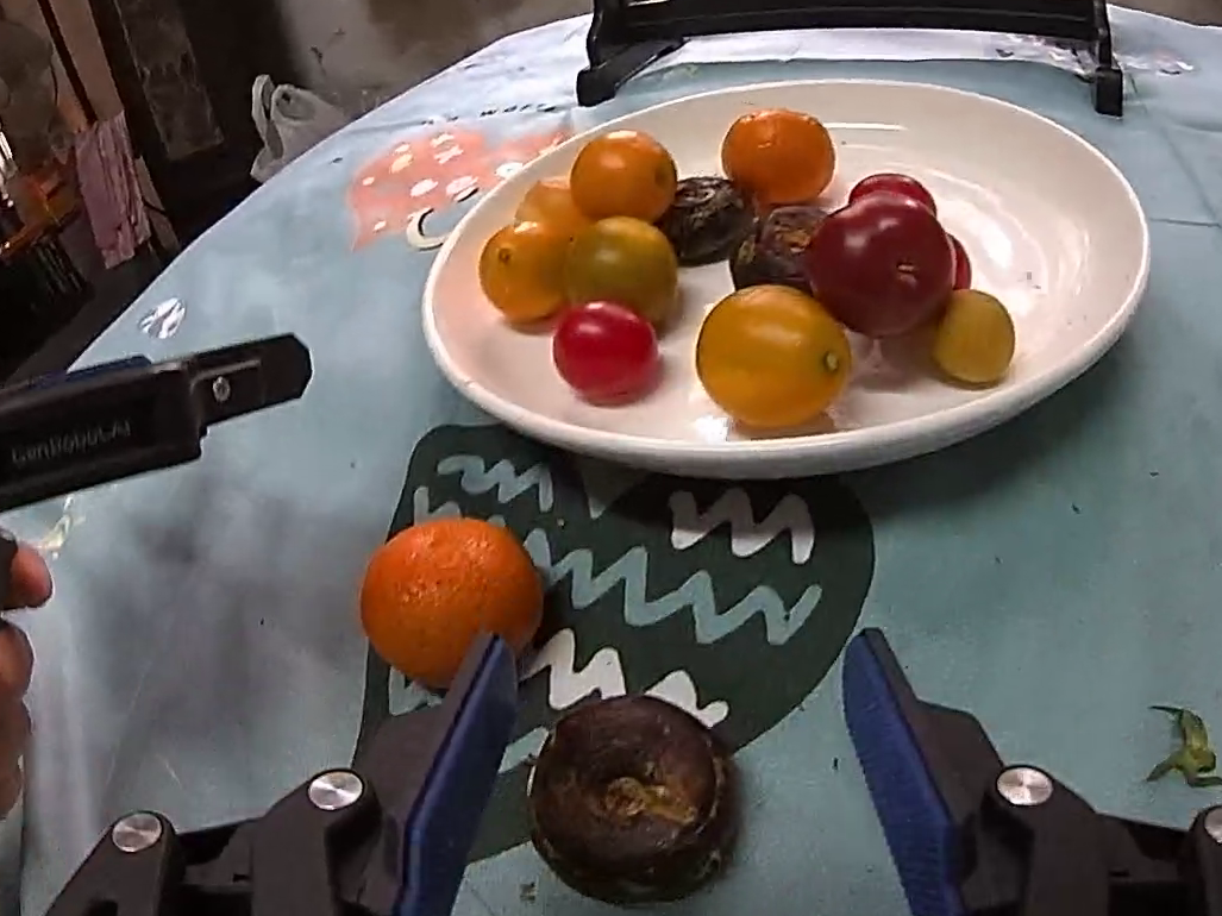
(1) In a top-to-bottom list of what's in the photo, would the red tomato @ (605, 342) be placed after the dark fruit @ (631, 788)?
Solution: No
(2) Under the rule 'ignore the dark fruit @ (631, 788) unless it is the nearer of it and the red tomato @ (605, 342) to the lens', is the dark fruit @ (631, 788) ignored?
Solution: No
